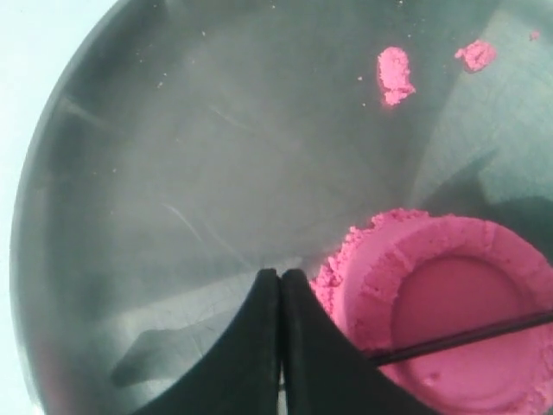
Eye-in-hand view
Q: What's the camera's distance to the dough @ (432, 295)?
A: Roughly 12.4cm
Q: Which one is deeper in the image, the spot at (506, 259) or the spot at (217, 368)?
A: The spot at (506, 259)
Q: depth check: the spot at (55, 168) vs the spot at (504, 277), which is farther
A: The spot at (55, 168)
Q: What's the range from the camera to the spot at (277, 83)?
A: Roughly 16.6cm
